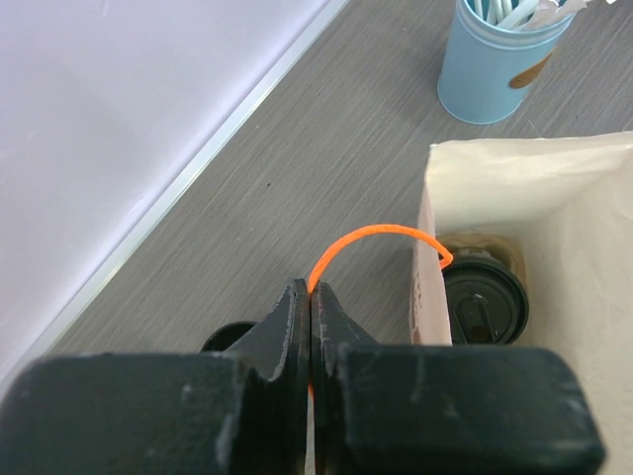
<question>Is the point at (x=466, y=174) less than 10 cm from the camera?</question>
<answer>No.</answer>
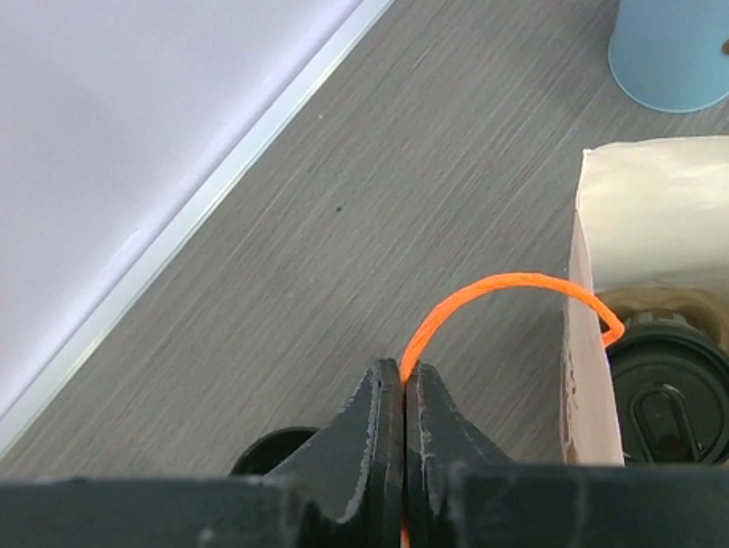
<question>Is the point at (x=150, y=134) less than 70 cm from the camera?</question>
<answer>Yes.</answer>
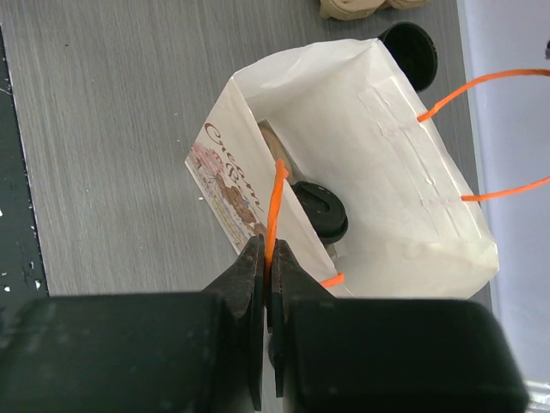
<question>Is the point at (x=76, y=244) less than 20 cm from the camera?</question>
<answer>No.</answer>
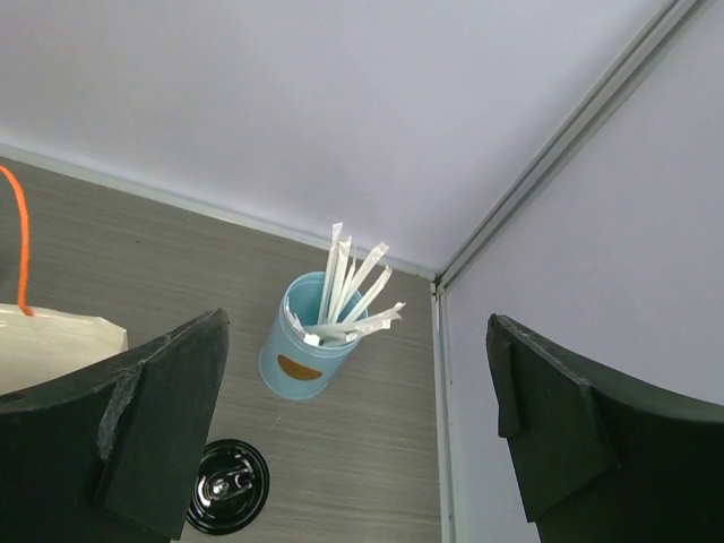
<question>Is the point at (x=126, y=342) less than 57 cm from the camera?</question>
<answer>Yes.</answer>
